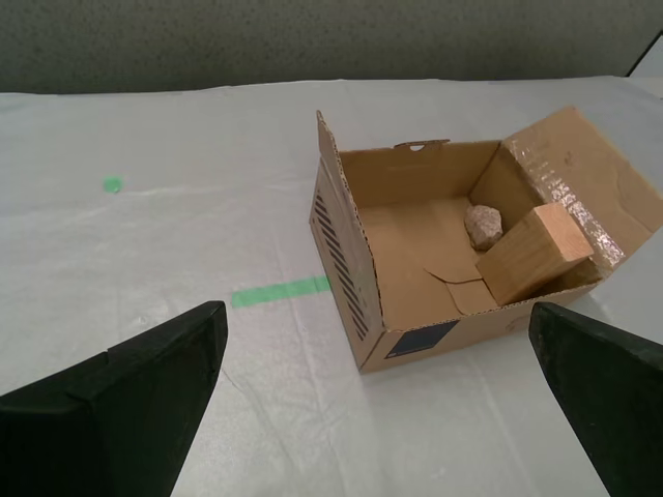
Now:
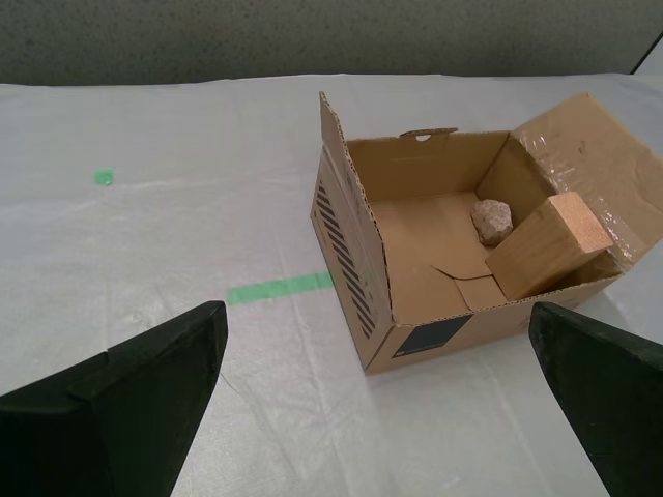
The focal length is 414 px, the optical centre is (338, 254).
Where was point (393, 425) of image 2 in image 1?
[385, 421]
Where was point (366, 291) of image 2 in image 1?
[360, 296]
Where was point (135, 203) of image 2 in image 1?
[141, 210]
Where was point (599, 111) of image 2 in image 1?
[584, 124]
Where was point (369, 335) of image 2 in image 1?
[363, 338]
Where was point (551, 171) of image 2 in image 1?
[539, 180]
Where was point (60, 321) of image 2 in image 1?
[74, 324]
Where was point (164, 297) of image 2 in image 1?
[170, 301]
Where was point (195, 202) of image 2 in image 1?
[199, 208]
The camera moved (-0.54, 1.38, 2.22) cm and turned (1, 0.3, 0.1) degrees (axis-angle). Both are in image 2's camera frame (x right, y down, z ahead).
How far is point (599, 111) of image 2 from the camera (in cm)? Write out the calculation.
Match in image 1: (584, 124)
Lens distortion: small
Without the rotation = (584, 124) rotated by (-1, -0.3, -0.1) degrees = (580, 132)
Shift in y = 132 - 111 = 21 px
Pixels from centre = 132 - 254 = -122 px
Depth = (focal length * move down - pixels from centre * move ahead) / shift = (414 * 1.38 - (-122) * 2.22) / 21 = (571.32 - (-270.84)) / 21 = 842.16 / 21 = 40.1 cm
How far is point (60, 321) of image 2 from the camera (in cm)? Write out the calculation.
Match in image 1: (74, 324)
Lens distortion: small
Without the rotation = (74, 324) rotated by (-1, -0.3, -0.1) degrees = (70, 332)
Shift in y = 332 - 321 = 11 px
Pixels from centre = 332 - 254 = 78 px
Depth = (focal length * move down - pixels from centre * move ahead) / shift = (414 * 1.38 - 78 * 2.22) / 11 = (571.32 - 173.16) / 11 = 398.16 / 11 = 36.2 cm
